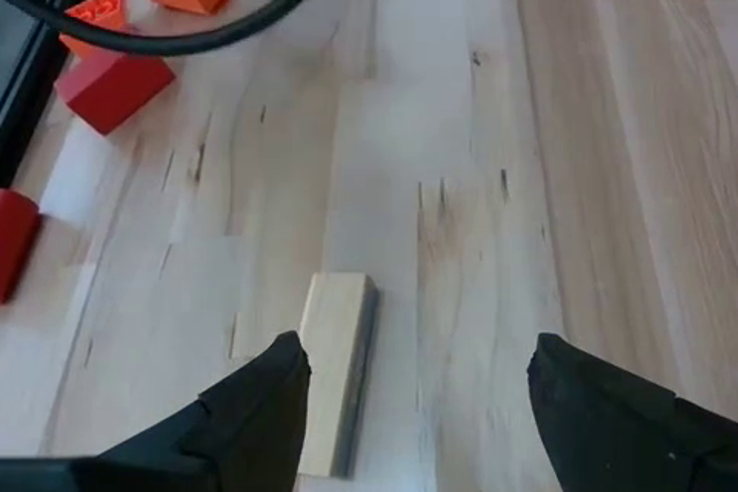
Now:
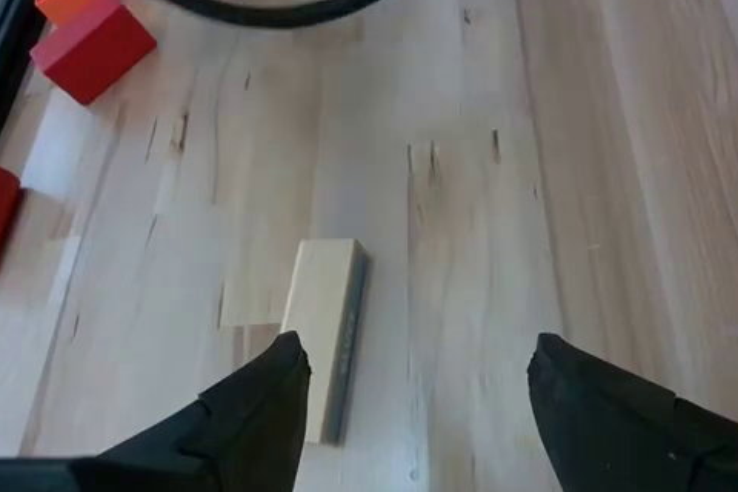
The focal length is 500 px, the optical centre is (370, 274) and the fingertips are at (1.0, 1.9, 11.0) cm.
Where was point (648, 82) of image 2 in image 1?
[652, 127]
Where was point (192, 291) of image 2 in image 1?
[205, 320]
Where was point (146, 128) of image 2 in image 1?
[163, 158]
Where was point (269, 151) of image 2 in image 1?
[283, 187]
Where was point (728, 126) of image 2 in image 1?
[730, 172]
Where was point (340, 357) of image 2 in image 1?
[350, 390]
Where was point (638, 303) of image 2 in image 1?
[644, 340]
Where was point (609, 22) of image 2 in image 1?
[615, 68]
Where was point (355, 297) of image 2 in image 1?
[366, 331]
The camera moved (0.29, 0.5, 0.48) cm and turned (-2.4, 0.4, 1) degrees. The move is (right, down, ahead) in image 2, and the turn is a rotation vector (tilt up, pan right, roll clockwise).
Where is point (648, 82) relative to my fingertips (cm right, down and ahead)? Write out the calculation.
Same point in image 1: (652, 127)
Lens distortion: small
Without the rotation = (652, 127) rotated by (2.4, -0.4, -1) degrees = (648, 100)
Disparity in y = 100 - 82 = 18 px
Pixels from centre = 100 - 274 = -174 px
Depth = (focal length * move down - pixels from centre * move ahead) / disparity = (500 * 0.5 - (-174) * 0.48) / 18 = (250 - (-83.52)) / 18 = 333.52 / 18 = 18.5 cm
Right of the camera ~ 10.4 cm
Down from the camera ~ -7.2 cm
Offset = (right, down, depth) - fingertips = (10.4, -7.2, 18.5) - (1.0, 1.9, 11.0) = (9.4, -9.1, 7.5) cm
Would the fingertips close on that exact spot? no
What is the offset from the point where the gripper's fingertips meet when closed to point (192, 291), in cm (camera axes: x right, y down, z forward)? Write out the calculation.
Same point in image 1: (205, 320)
Lens distortion: small
Without the rotation = (205, 320) rotated by (2.4, -0.4, -1) degrees = (202, 302)
Disparity in y = 302 - 291 = 11 px
Pixels from centre = 302 - 274 = 28 px
Depth = (focal length * move down - pixels from centre * move ahead) / disparity = (500 * 0.5 - 28 * 0.48) / 11 = (250 - 13.44) / 11 = 236.56 / 11 = 21.5 cm
Right of the camera = (x - centre x) * depth / focal length = (192 - 370) * 21.5 / 500 = -7.7 cm
Down from the camera = (y - centre y) * depth / focal length = (291 - 274) * 21.5 / 500 = 0.7 cm
Offset = (right, down, depth) - fingertips = (-7.7, 0.7, 21.5) - (1.0, 1.9, 11.0) = (-8.7, -1.2, 10.5) cm
Would the fingertips close on that exact spot? no
